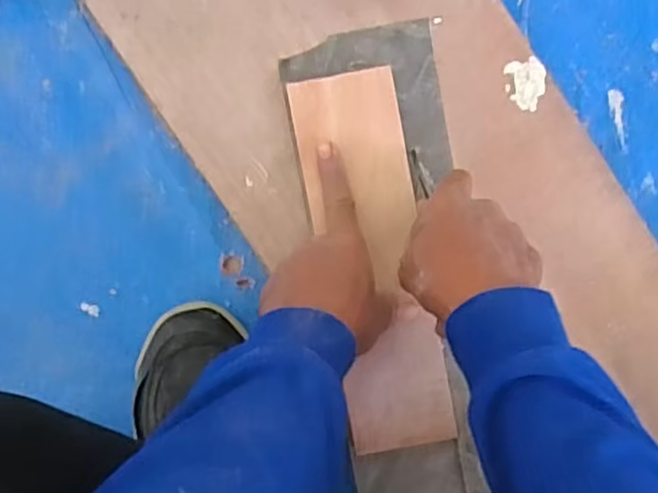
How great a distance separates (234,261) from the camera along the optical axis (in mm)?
567

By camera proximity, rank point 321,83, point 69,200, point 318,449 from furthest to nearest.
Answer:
1. point 69,200
2. point 321,83
3. point 318,449

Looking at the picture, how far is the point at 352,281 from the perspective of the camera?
44.7 centimetres

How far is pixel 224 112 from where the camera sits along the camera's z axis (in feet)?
1.771

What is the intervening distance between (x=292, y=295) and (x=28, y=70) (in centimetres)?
29.9

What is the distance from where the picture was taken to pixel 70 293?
0.571 m

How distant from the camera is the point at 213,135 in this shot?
541 mm

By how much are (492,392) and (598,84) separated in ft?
1.034

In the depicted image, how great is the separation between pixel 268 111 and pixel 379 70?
0.093 meters

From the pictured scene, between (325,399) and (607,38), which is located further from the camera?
(607,38)

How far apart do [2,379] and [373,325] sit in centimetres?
32.9

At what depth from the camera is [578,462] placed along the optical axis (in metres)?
0.310

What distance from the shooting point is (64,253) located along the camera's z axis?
571 millimetres

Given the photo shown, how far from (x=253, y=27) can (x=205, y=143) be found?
9.9 cm

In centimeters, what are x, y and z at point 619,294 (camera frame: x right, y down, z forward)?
(23.6, 3.9, 53.8)

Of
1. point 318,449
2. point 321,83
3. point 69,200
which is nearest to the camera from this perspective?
point 318,449

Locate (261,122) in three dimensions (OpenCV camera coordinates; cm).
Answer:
(-5.3, -9.8, 53.9)

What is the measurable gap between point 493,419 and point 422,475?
0.231 meters

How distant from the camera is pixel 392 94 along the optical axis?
1.703 ft

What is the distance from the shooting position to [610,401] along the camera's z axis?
0.321m

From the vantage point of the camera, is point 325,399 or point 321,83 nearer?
point 325,399

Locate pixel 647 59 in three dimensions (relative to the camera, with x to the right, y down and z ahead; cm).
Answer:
(25.8, -15.3, 53.6)

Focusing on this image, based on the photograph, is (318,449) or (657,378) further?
(657,378)
